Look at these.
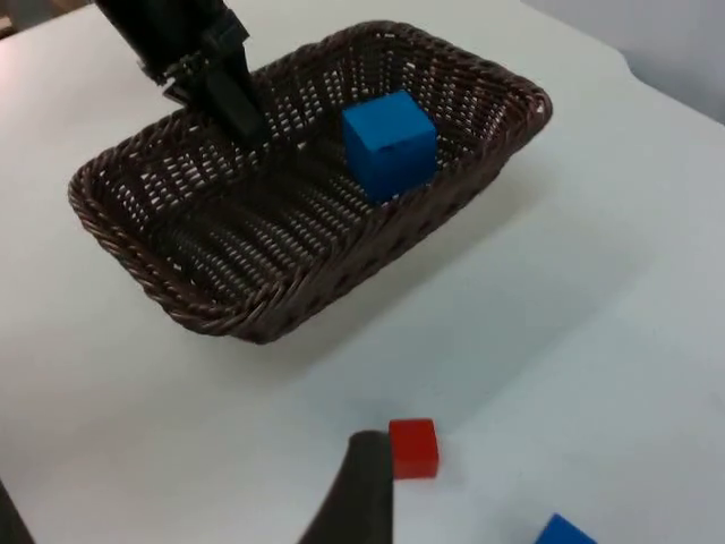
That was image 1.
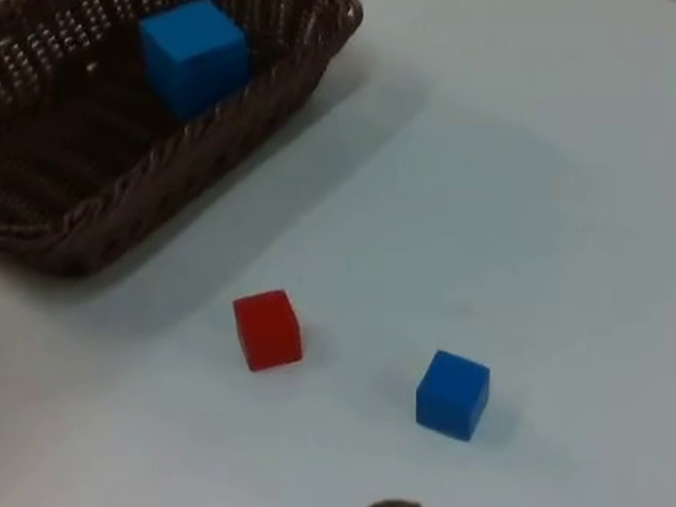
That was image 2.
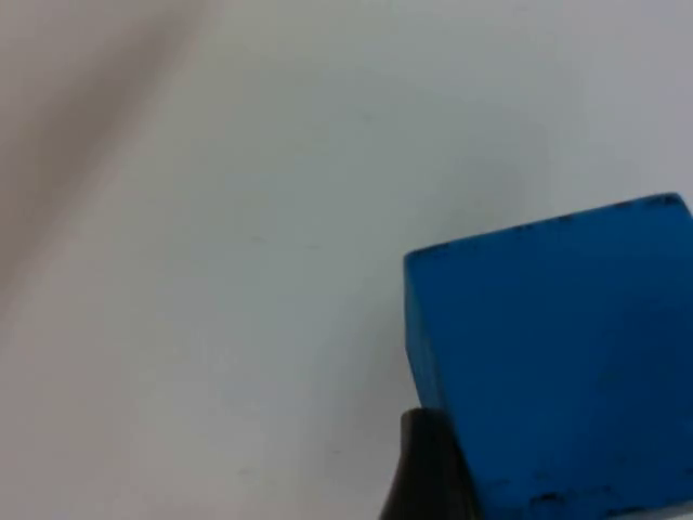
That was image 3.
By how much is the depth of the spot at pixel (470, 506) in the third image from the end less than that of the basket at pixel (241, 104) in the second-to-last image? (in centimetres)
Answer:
14.5 cm
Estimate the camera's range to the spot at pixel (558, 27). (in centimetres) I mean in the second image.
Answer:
approximately 73.4 cm
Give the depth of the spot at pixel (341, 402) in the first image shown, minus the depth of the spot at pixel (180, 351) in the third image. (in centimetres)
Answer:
20.1 cm
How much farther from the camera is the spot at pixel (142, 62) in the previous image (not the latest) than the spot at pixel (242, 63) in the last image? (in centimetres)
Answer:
36.4 cm
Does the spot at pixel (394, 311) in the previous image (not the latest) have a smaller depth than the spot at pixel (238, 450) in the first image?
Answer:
no
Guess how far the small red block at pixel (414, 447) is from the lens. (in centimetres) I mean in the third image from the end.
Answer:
approximately 42.2 cm
